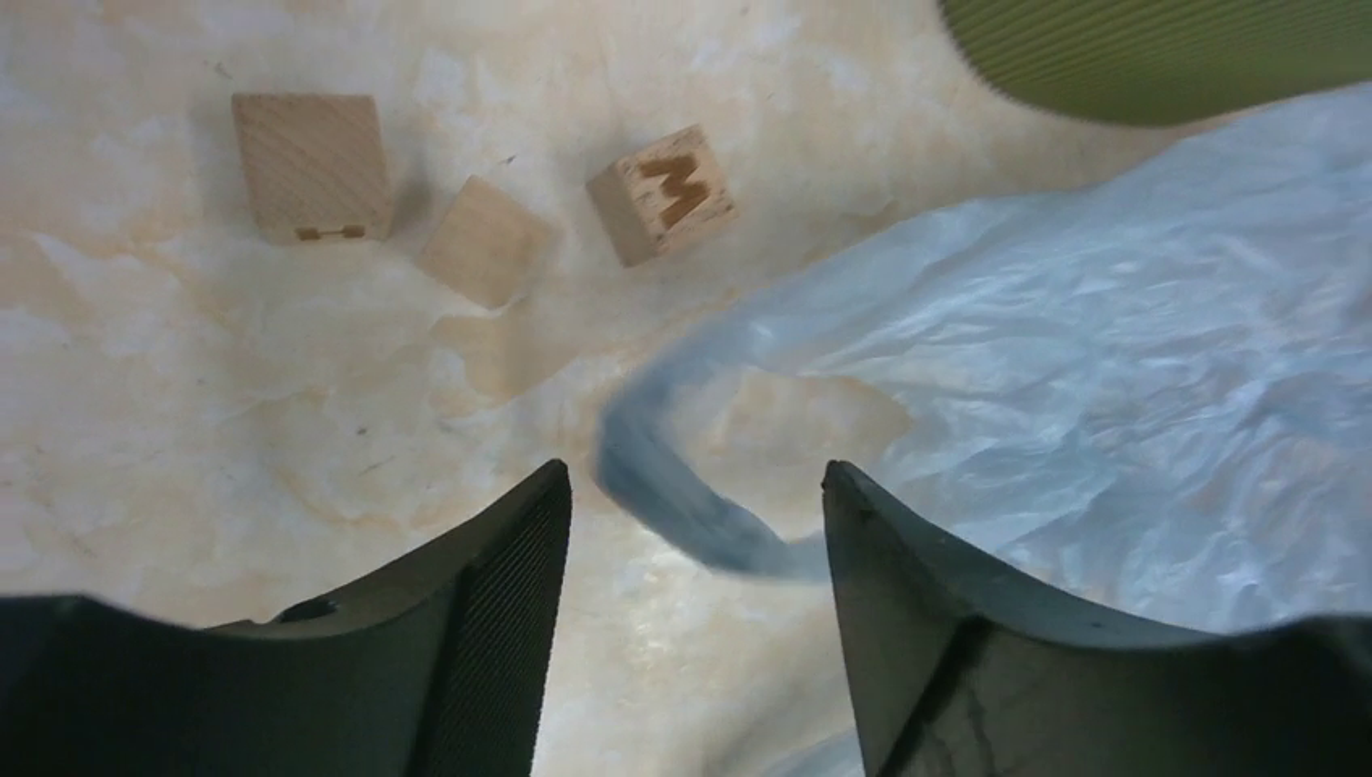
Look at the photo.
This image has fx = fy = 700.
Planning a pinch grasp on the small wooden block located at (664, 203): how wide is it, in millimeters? 39 mm
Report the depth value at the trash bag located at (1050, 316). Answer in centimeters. 25 cm or so.
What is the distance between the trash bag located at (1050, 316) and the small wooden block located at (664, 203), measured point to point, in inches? It's about 6 in.
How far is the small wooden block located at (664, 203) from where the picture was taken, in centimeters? That's 20 cm.
